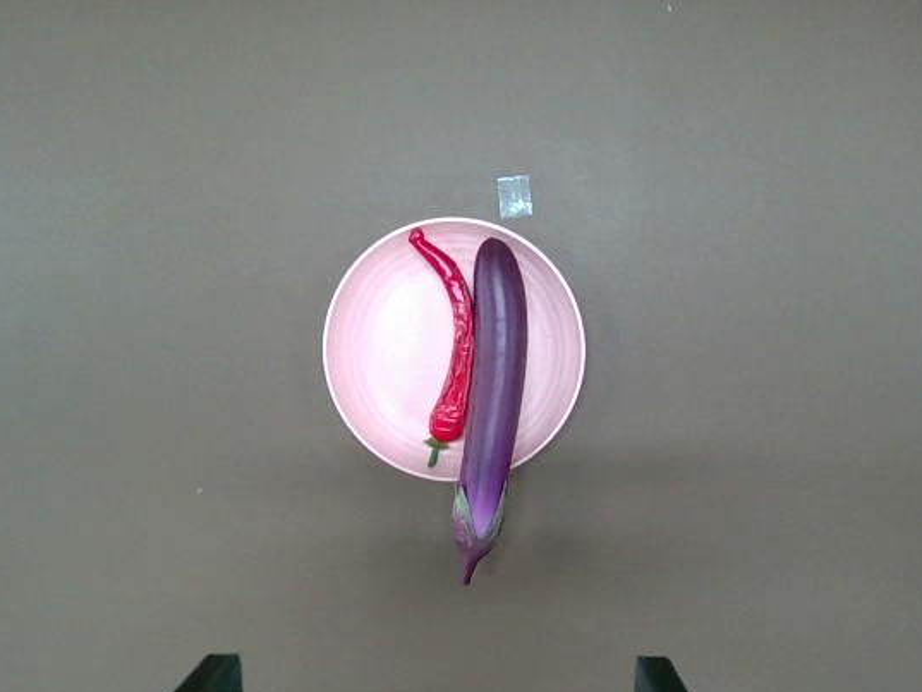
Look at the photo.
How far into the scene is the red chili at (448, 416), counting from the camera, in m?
0.500 m.
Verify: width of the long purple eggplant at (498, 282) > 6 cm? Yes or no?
No.
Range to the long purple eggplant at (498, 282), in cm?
46.0 cm.
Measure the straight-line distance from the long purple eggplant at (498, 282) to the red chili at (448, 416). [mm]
107 mm.
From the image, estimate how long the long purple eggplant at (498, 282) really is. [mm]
227 mm.
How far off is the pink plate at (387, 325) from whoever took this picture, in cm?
51.1 cm.
